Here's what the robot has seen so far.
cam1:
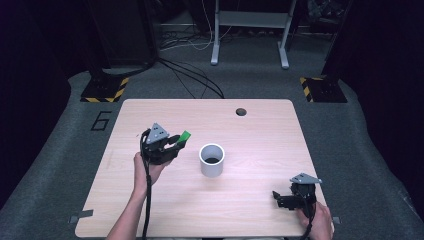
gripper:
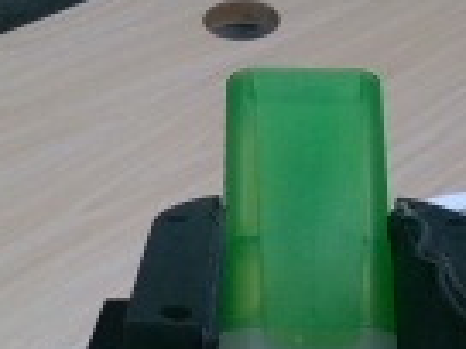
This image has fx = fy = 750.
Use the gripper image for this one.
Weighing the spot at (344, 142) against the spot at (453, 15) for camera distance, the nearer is the spot at (344, 142).
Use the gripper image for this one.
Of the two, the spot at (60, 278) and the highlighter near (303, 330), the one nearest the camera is the highlighter near (303, 330).
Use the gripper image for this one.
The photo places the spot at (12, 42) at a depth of 48.0 cm.
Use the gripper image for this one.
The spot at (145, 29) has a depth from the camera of 48.9 cm.
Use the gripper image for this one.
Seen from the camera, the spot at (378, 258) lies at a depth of 10.3 cm.
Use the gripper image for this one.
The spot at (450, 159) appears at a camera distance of 38.9 cm.
